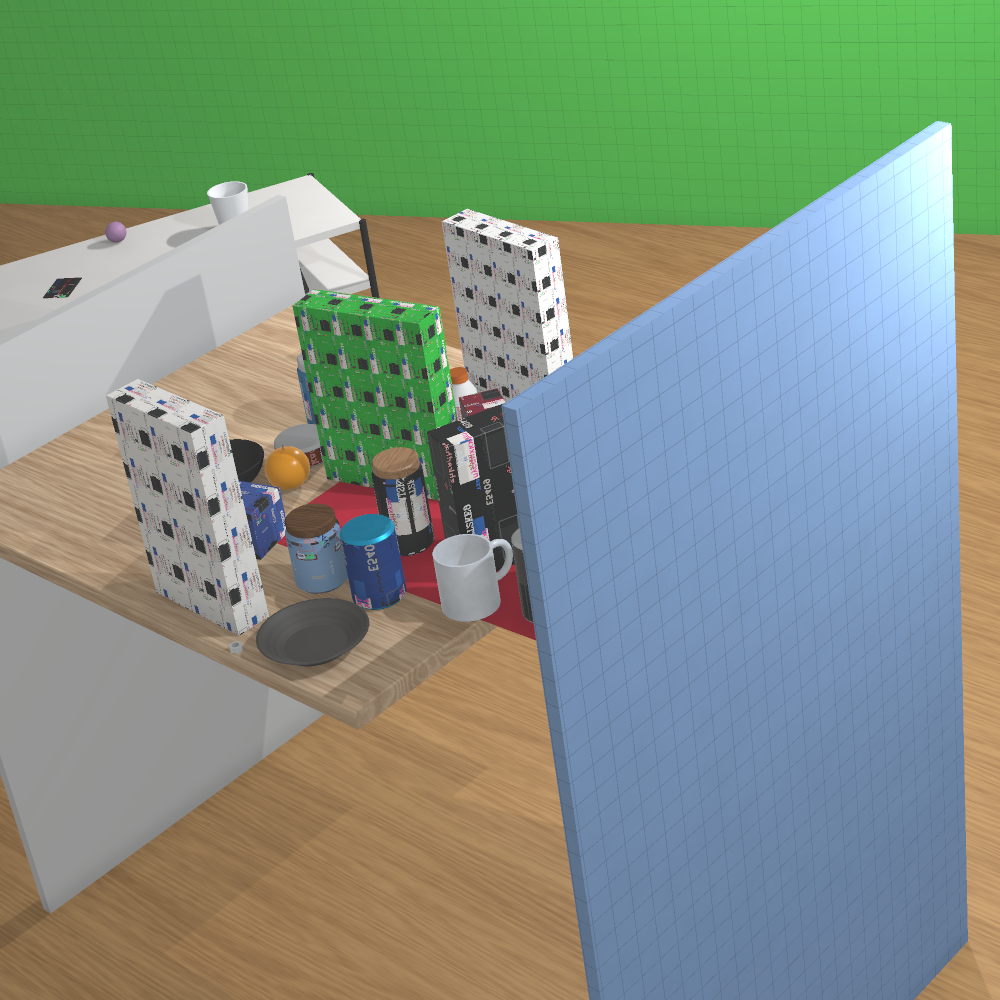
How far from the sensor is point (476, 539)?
110.28 inches

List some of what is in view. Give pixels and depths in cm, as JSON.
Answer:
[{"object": "plate", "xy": [312, 631], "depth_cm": 280.4}]

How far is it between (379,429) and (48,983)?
1155mm

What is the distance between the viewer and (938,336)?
107.22 inches

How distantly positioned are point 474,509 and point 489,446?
0.09 m

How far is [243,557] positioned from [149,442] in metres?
0.19

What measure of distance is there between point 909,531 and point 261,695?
1490mm

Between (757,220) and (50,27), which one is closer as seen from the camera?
(757,220)

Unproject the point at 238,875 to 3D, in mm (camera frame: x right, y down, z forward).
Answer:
(-451, 647, 3663)

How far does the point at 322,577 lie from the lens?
2867 millimetres

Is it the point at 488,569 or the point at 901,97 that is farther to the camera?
the point at 901,97

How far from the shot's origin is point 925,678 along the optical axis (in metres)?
2.96

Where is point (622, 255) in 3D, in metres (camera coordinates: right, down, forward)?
(0.322, -0.643, 5.584)

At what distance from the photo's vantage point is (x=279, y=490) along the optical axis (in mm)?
2998

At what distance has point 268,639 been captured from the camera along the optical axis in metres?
2.78

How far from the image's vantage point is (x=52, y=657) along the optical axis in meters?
3.49

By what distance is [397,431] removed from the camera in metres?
3.02

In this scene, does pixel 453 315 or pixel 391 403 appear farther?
pixel 453 315
